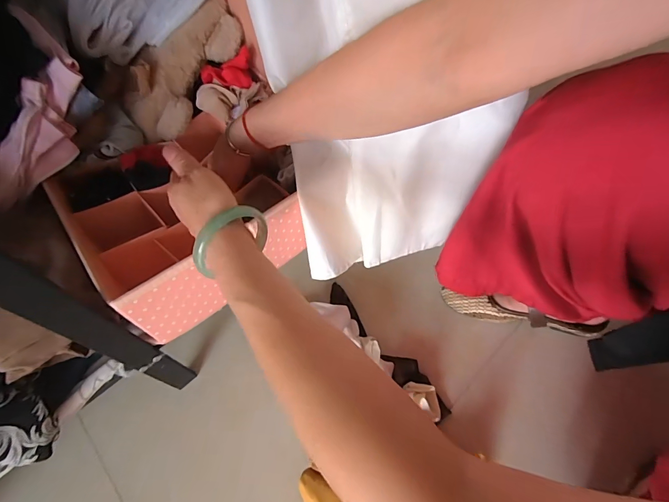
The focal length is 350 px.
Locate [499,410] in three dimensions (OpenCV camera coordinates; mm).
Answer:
(239, 230, 510)

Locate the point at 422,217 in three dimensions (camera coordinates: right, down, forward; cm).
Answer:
(10.8, -4.0, 43.0)

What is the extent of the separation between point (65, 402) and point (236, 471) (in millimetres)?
283

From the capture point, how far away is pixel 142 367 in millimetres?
415

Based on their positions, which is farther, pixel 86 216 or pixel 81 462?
pixel 81 462

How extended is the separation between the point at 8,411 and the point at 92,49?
421mm

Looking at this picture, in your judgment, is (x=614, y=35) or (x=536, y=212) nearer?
(x=614, y=35)

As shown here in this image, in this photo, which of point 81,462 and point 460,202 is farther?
point 81,462

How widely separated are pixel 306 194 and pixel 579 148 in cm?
25.5

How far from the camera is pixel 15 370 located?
30.5 cm

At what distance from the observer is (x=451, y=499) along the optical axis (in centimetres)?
15.9

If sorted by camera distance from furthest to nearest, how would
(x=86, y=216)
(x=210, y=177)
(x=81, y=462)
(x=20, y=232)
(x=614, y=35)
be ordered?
(x=81, y=462)
(x=86, y=216)
(x=20, y=232)
(x=210, y=177)
(x=614, y=35)

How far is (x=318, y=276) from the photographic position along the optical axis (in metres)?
0.431

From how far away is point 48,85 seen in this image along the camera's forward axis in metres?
0.374

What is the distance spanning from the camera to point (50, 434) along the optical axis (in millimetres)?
341

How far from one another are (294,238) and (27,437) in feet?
1.070

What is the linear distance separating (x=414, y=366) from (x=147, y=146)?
1.585ft

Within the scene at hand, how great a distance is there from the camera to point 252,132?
13.83 inches

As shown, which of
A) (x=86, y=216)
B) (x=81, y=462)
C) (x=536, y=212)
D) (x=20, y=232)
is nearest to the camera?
(x=536, y=212)

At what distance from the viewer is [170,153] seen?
324 mm

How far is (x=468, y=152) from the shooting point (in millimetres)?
359

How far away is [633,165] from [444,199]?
212 millimetres

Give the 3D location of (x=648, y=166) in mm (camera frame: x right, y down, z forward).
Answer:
(179, -48, 201)
